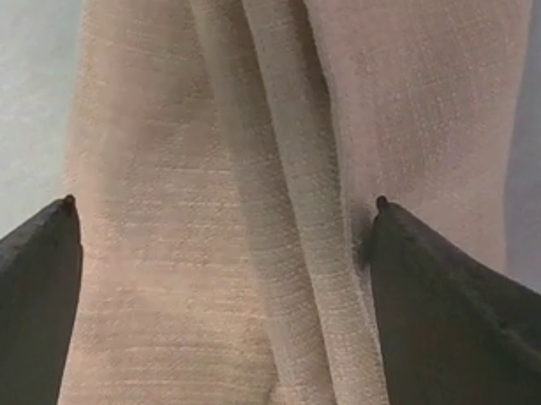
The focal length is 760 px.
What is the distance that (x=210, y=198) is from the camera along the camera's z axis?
176 millimetres

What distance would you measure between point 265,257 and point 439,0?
2.58 inches

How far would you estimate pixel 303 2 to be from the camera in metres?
0.145

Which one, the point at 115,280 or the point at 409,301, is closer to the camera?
the point at 409,301

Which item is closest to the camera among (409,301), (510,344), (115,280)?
(510,344)

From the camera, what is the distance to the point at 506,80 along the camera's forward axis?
169 mm

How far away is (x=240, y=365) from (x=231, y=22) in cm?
9.0

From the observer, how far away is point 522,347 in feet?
0.273

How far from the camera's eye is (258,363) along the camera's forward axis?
0.196m

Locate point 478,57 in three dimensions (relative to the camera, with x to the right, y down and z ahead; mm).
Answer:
(44, -31, 163)

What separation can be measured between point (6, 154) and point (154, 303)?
5.1 cm

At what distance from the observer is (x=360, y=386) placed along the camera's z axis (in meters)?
0.169

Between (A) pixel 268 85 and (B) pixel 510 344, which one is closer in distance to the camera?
(B) pixel 510 344

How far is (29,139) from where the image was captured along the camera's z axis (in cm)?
17.6

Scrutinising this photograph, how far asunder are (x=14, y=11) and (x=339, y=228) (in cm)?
8.4

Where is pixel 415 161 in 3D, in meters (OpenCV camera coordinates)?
(0.030, -0.009, 0.163)

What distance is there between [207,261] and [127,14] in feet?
0.202

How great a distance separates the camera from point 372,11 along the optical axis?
0.151 meters

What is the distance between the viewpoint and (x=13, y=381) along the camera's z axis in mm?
103

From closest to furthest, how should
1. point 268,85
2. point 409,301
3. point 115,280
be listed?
point 409,301 < point 268,85 < point 115,280

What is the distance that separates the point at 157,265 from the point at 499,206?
0.084 m

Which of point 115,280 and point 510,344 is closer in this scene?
point 510,344

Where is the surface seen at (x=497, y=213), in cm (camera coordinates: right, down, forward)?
(5.5, 0.2, 19.0)
